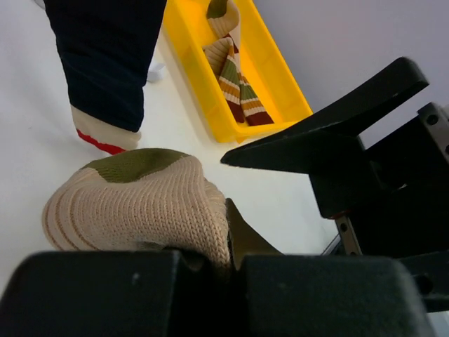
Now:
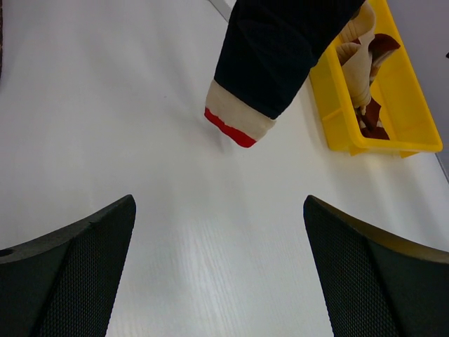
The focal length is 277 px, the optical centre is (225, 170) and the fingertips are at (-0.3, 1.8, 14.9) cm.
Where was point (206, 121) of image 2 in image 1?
[83, 141]
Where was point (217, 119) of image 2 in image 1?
[90, 138]
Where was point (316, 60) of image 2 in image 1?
[143, 80]
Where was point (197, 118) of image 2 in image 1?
[74, 139]
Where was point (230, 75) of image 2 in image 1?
[83, 99]
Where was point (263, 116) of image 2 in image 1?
[125, 131]
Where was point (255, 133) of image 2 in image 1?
[127, 146]
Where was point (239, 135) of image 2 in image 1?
[115, 149]
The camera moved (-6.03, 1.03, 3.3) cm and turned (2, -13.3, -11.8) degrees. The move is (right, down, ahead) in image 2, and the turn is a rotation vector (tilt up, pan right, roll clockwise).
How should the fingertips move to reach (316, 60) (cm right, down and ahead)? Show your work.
Same point in image 1: (143, 80)
Lens distortion: small
Corrected for the turn = (143, 80) rotated by (-2, 13.3, 11.8) degrees = (228, 86)
Disparity in x = 228 - 316 = -88 px
Pixels from centre = 228 - 225 = 3 px
Depth = (focal length * move right - pixels from centre * move ahead) / disparity = (277 * (-6.03) - 3 * 3.3) / (-88) = (-1670.31 - 9.9) / (-88) = -1680.21 / (-88) = 19.1 cm
Right of the camera = (x - centre x) * depth / focal length = (316 - 225) * 19.1 / 277 = 6.3 cm
Down from the camera = (y - centre y) * depth / focal length = (60 - 170) * 19.1 / 277 = -7.6 cm
From the fingertips = (right, down, depth) - fingertips = (6.3, -7.6, 19.1) - (-0.3, 1.8, 14.9) = (6.6, -9.4, 4.2) cm
Between the fingers? no
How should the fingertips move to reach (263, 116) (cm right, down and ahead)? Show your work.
Same point in image 1: (125, 131)
Lens distortion: small
Corrected for the turn = (125, 131) rotated by (-2, 13.3, 11.8) degrees = (201, 130)
Disparity in x = 201 - 263 = -62 px
Pixels from centre = 201 - 225 = -24 px
Depth = (focal length * move right - pixels from centre * move ahead) / disparity = (277 * (-6.03) - (-24) * 3.3) / (-62) = (-1670.31 - (-79.2)) / (-62) = -1591.11 / (-62) = 25.7 cm
Right of the camera = (x - centre x) * depth / focal length = (263 - 225) * 25.7 / 277 = 3.5 cm
Down from the camera = (y - centre y) * depth / focal length = (116 - 170) * 25.7 / 277 = -5.0 cm
From the fingertips = (right, down, depth) - fingertips = (3.5, -5.0, 25.7) - (-0.3, 1.8, 14.9) = (3.8, -6.8, 10.8) cm
Between the fingers? no
